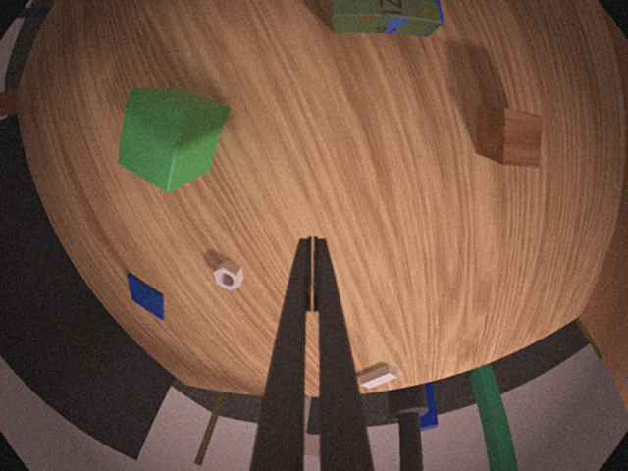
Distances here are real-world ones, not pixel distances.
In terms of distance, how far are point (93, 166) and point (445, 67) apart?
14.59 inches

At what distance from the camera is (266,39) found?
0.386ft

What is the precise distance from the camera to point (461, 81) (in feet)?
0.374

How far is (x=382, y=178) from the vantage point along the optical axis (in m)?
0.160

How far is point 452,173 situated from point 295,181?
12.2 cm

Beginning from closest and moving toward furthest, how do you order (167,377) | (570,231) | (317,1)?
(317,1), (570,231), (167,377)

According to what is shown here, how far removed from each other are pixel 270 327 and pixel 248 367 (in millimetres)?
142

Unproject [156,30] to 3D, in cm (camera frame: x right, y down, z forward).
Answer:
(-13.8, -17.9, 10.8)

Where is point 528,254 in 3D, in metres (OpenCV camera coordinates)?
(0.232, 0.021, 0.171)

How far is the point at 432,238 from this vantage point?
17.9 centimetres

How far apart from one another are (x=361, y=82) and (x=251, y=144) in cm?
9.1

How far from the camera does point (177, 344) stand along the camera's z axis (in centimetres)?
34.2

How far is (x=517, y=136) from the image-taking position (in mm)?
95

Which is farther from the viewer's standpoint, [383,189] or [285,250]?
[285,250]

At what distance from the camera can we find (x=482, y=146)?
0.127m

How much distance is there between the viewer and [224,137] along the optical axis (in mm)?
158

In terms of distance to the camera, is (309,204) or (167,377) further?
(167,377)

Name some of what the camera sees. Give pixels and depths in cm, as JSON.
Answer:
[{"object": "nut", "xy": [226, 279], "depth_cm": 22.2}, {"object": "block", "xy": [170, 135], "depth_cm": 10.5}, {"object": "tile", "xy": [146, 296], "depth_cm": 26.9}]
